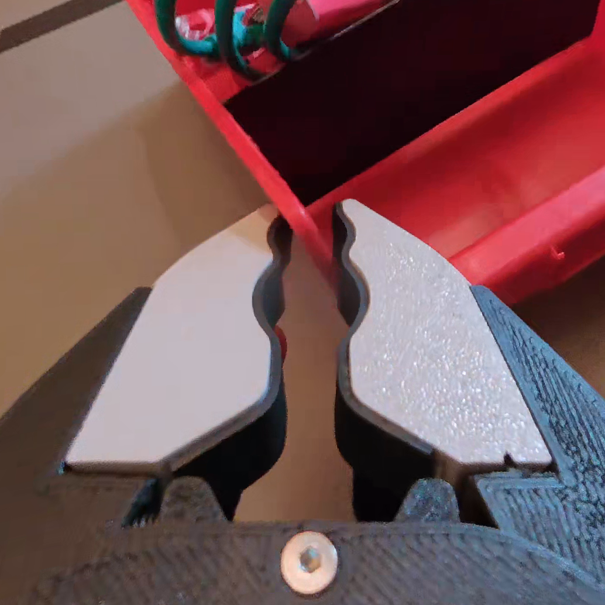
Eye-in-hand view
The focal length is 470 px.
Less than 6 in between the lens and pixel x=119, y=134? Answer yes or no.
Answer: No.
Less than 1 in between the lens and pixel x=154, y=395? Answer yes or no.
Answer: No.
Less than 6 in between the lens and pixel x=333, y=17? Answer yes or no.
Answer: No.
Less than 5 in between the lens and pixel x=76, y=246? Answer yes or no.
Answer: No.
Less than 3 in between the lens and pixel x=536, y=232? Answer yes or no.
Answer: No.
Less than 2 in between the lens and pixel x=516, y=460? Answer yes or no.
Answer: No.
